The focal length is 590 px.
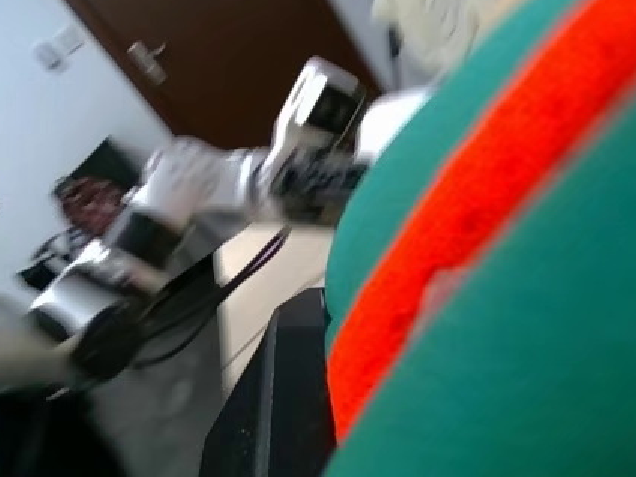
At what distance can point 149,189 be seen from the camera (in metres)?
0.432

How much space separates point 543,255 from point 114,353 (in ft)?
1.300

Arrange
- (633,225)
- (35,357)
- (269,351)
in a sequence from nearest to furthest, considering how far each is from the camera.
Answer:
(633,225), (269,351), (35,357)

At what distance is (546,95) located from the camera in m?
0.058

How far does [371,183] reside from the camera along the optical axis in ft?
0.274

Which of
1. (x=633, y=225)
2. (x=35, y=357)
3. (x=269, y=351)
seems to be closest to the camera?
(x=633, y=225)

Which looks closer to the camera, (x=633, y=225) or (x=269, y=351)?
(x=633, y=225)

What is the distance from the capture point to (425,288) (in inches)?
2.45

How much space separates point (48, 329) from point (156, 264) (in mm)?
85

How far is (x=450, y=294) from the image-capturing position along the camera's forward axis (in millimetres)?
60

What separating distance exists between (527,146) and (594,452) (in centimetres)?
2.9

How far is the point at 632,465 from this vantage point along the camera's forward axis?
0.178 feet

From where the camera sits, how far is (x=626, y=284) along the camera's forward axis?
0.172ft

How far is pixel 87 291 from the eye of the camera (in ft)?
1.314

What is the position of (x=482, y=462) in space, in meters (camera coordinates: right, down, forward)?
(0.016, 0.021, 0.055)

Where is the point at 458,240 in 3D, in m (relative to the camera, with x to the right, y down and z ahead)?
(0.014, 0.000, 0.060)

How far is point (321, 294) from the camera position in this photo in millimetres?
87

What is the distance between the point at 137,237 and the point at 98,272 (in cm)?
3.6

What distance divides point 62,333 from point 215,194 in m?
0.145

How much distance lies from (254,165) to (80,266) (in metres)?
0.144

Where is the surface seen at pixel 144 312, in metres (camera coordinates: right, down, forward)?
(-0.125, 0.054, 0.424)

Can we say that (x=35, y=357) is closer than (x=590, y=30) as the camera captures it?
No
